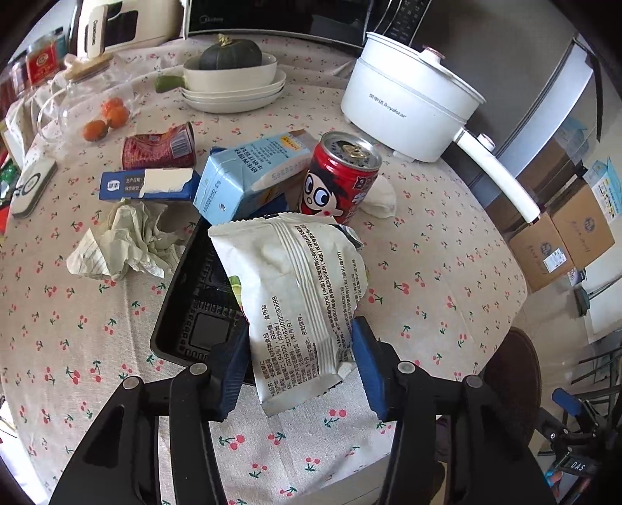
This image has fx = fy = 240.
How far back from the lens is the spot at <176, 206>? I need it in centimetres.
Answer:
Estimated at 20.3 cm.
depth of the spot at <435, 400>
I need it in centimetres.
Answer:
It's roughly 6.0 cm from the lens.
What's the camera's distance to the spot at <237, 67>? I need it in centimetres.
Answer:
About 25.0 cm.
